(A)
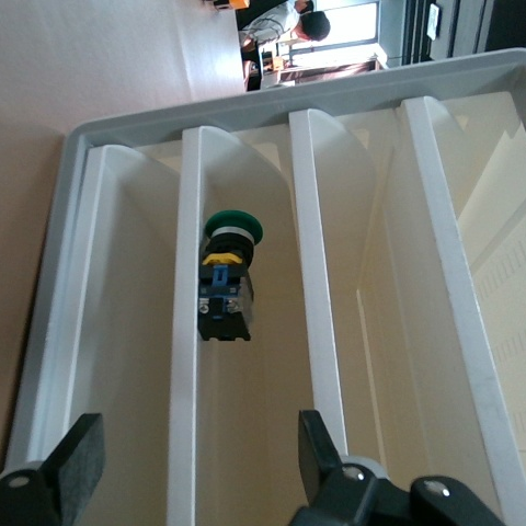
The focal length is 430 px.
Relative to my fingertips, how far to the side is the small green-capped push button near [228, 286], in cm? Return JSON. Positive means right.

{"right_cm": 1}

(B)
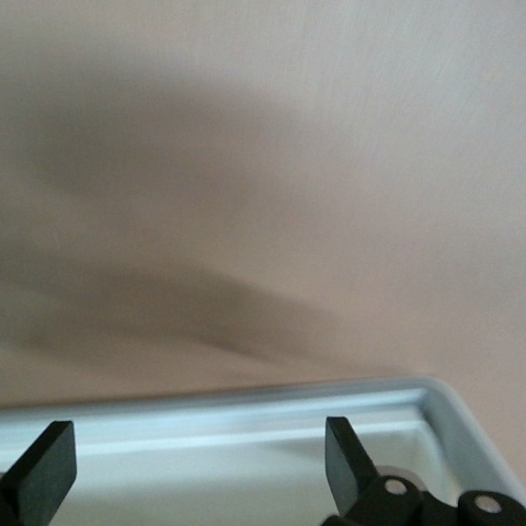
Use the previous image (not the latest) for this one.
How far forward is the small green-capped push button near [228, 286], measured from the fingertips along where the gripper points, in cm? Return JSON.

{"value_cm": 7}

